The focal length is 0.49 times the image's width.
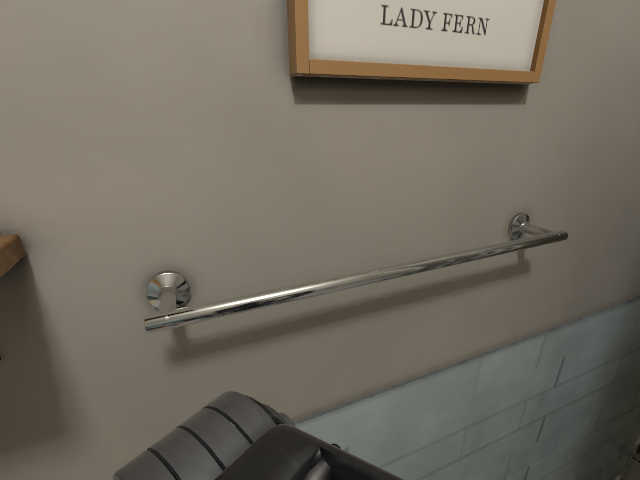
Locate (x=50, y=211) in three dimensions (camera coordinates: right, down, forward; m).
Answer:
(-0.256, -0.027, 0.309)

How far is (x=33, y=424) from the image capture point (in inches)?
14.50

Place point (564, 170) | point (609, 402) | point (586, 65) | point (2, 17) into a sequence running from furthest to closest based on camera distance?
1. point (609, 402)
2. point (564, 170)
3. point (586, 65)
4. point (2, 17)

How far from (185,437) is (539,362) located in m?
0.872

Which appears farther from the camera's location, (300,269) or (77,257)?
(300,269)

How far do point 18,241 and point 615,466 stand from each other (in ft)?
6.414

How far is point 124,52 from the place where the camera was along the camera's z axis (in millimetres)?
292

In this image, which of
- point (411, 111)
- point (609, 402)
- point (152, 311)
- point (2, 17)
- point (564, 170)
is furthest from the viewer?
point (609, 402)

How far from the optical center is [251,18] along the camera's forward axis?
0.321 metres

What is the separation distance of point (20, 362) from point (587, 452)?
154.9 centimetres

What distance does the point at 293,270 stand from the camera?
17.06 inches

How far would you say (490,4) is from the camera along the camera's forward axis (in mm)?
397

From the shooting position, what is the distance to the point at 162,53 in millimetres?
303

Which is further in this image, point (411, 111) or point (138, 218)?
point (411, 111)

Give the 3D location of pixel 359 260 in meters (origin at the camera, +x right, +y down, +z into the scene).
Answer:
(0.057, 0.030, 0.470)

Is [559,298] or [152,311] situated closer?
[152,311]

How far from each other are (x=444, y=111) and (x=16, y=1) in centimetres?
44.8

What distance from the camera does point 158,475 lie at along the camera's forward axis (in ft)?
0.391

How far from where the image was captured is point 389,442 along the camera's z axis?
2.082 ft

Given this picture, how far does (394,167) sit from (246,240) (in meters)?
0.219

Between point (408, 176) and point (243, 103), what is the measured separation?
0.239m

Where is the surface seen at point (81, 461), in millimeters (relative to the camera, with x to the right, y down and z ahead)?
(-297, 276, 406)

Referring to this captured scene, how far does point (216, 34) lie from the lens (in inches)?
12.36
